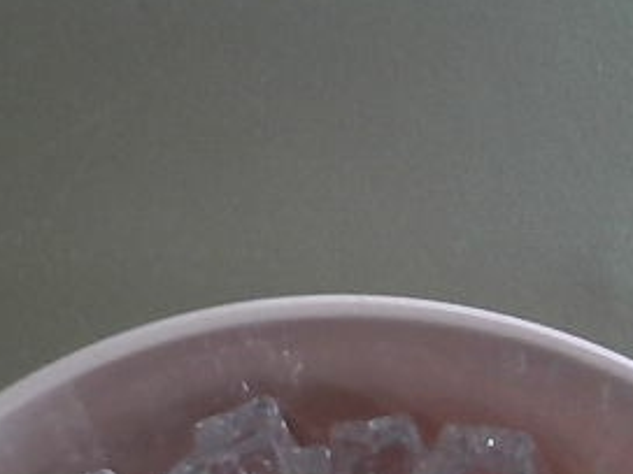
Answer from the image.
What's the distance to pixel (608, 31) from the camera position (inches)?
Close to 11.0 inches.
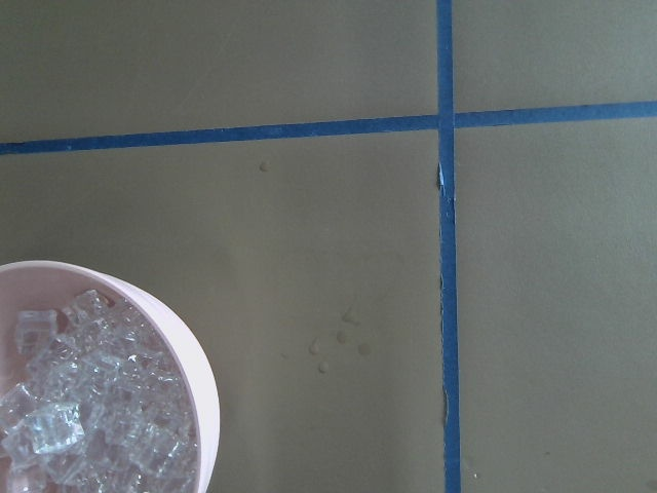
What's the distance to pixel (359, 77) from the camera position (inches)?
Close to 13.3 inches.
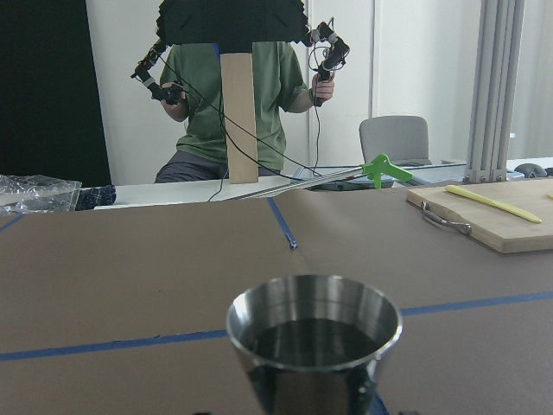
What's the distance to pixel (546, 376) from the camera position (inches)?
Close to 9.7 inches.
